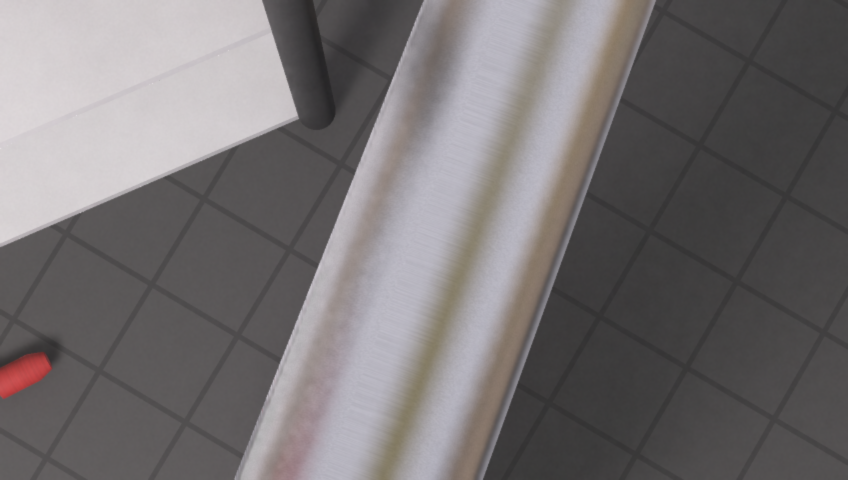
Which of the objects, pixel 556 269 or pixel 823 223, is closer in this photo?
pixel 556 269

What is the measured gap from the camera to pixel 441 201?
670 mm

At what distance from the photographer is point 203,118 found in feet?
3.381

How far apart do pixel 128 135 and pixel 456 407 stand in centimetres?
40.9

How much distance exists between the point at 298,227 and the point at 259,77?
0.229ft

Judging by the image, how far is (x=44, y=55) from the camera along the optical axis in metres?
0.834

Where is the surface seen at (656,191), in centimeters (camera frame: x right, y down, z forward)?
(10.5, -2.2, 103.7)

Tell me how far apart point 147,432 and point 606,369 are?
0.207 meters

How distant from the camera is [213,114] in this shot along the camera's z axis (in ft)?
3.382

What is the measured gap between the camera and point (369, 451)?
2.121 feet

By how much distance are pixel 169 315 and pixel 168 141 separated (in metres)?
0.078

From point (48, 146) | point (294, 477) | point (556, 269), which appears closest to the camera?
point (294, 477)

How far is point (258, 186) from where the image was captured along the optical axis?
1.037 m

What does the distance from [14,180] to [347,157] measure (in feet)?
0.490

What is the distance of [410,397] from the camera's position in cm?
65.2

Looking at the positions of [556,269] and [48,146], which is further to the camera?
[48,146]

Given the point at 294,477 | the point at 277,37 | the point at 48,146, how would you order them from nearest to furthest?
the point at 294,477
the point at 277,37
the point at 48,146

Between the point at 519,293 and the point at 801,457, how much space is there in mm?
385

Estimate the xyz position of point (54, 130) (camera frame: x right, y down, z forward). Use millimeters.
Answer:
(-166, -49, 1030)

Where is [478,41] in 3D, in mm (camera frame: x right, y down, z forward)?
(16, -59, 687)

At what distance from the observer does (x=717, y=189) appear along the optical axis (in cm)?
103.7

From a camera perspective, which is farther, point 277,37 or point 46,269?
point 46,269

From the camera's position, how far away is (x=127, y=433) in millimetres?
1024
